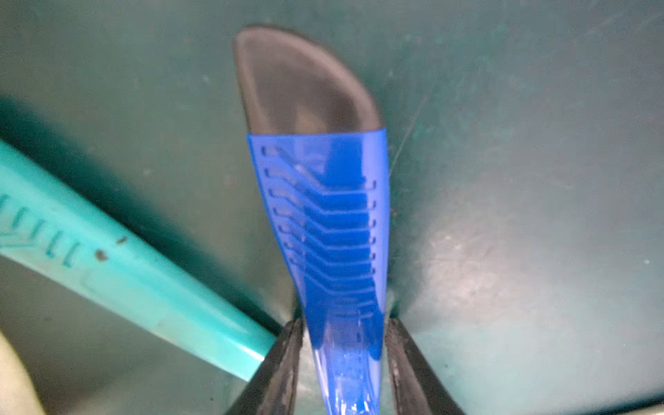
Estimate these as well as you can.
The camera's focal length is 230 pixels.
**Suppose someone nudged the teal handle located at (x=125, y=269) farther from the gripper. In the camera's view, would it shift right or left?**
left

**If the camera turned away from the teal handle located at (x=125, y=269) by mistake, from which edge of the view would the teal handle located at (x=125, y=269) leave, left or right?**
left

